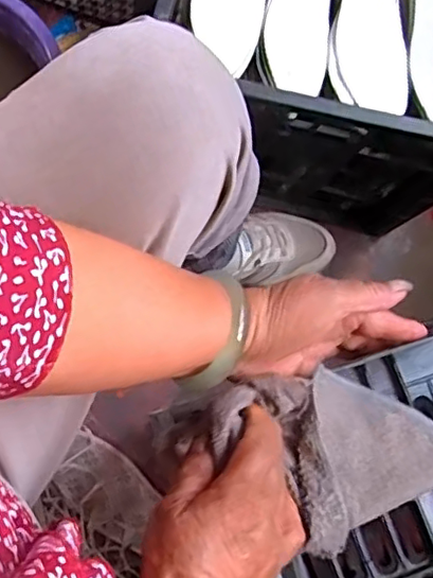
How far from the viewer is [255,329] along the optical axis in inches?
14.66

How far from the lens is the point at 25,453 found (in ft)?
1.289

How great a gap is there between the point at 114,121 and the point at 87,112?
0.015 meters

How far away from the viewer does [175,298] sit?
1.079 feet

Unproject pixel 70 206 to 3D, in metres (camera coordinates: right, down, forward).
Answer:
(-0.077, -0.043, 0.309)

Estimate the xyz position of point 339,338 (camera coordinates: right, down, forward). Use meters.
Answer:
(0.081, 0.034, 0.433)

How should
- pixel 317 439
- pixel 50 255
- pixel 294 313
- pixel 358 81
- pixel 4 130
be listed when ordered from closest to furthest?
pixel 50 255, pixel 4 130, pixel 294 313, pixel 317 439, pixel 358 81

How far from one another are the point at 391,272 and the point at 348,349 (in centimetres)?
40.7

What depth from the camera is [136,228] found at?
33.2 cm

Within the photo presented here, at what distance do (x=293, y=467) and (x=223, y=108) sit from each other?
23.4cm

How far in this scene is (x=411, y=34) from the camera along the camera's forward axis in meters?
0.633

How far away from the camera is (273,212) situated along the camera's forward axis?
2.557ft

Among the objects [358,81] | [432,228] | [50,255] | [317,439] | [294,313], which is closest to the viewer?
[50,255]

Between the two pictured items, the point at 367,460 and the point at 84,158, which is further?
the point at 367,460

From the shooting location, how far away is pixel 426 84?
24.08 inches

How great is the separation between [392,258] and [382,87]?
10.99 inches

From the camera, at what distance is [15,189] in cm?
30.1

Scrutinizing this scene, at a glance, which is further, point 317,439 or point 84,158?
point 317,439

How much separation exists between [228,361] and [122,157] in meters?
0.137

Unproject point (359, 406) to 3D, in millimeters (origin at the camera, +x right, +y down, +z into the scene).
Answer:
(94, 79, 433)

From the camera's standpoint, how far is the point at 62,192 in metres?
0.305

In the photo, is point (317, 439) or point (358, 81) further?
point (358, 81)
